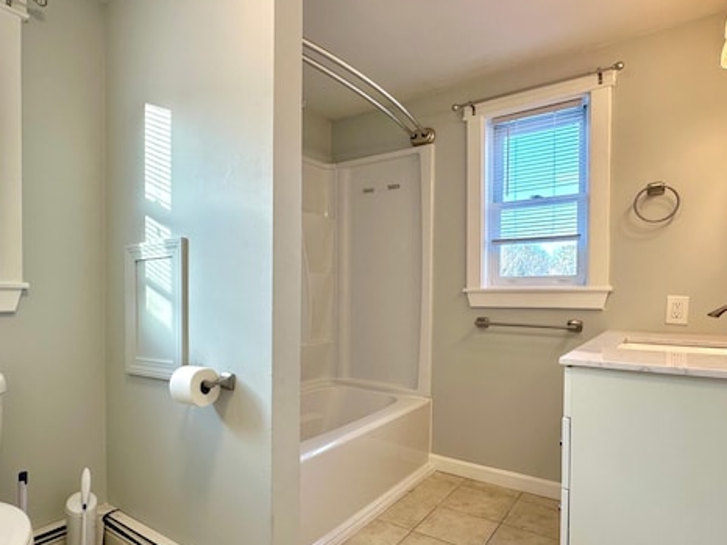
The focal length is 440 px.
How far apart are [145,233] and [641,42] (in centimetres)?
242

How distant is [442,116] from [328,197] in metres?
0.91

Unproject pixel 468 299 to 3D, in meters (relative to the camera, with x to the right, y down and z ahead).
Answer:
(0.60, 0.17, 2.64)

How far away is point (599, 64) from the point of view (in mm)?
2385

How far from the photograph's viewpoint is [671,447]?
1.08 metres

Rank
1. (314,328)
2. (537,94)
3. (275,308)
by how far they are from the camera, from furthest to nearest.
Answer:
(314,328) → (537,94) → (275,308)

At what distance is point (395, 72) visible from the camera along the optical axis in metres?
2.57

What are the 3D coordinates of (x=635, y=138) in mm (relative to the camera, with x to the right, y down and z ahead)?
(1273, -622, 2278)

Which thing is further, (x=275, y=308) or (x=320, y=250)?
(x=320, y=250)

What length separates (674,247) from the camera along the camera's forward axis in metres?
2.18

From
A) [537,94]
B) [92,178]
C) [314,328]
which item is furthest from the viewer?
[314,328]

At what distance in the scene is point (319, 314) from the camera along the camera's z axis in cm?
304

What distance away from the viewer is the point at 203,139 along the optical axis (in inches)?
59.0

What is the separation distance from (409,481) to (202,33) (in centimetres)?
235

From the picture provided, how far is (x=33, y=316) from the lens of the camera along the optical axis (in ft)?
5.16

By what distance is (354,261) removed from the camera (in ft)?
10.3

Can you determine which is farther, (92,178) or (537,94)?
(537,94)

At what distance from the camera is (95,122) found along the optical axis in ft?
5.95

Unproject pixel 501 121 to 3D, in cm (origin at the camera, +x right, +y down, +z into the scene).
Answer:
(76, -84, 265)

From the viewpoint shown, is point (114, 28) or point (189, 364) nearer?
point (189, 364)

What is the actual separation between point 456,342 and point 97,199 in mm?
2040

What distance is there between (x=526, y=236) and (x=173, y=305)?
1.90 meters

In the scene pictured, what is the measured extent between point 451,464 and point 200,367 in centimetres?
188
